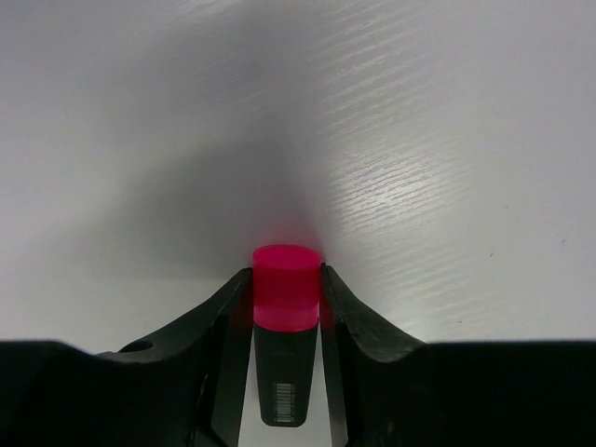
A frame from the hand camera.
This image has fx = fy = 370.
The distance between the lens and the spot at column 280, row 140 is 12.7 cm.
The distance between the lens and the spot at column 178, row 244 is 14.6 cm.
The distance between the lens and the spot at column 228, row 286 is 11.7 cm.
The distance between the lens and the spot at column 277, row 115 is 12.3 cm.
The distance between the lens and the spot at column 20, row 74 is 11.1 cm.
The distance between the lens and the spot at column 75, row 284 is 15.2 cm.
